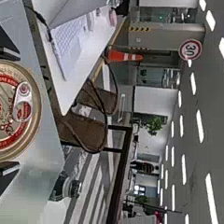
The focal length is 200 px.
1. How far is the point at 211,118 from me, looking through this camera in metres?
5.48
2. What is the Euclidean distance between the point at 159,141 and the point at 211,118 in metres?
4.44
3. i need the depth for the point at 159,141
Report lengths in metres.
9.72
